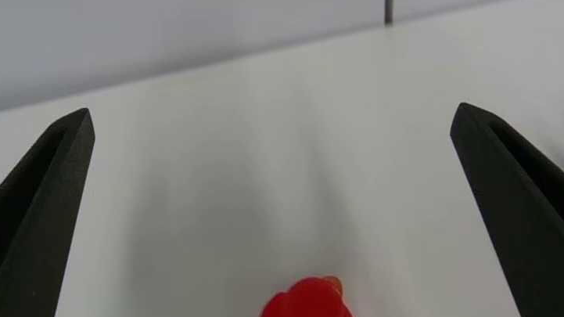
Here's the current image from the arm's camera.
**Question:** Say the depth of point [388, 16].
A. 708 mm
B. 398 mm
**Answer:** B

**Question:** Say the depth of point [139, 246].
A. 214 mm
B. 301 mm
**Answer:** B

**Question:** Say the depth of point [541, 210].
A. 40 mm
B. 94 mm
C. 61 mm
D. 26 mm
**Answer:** B

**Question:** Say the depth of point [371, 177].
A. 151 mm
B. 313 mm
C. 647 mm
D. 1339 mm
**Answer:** B

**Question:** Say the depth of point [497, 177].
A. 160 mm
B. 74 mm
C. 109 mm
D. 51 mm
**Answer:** C

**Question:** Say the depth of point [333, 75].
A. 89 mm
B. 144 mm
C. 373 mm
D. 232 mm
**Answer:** C

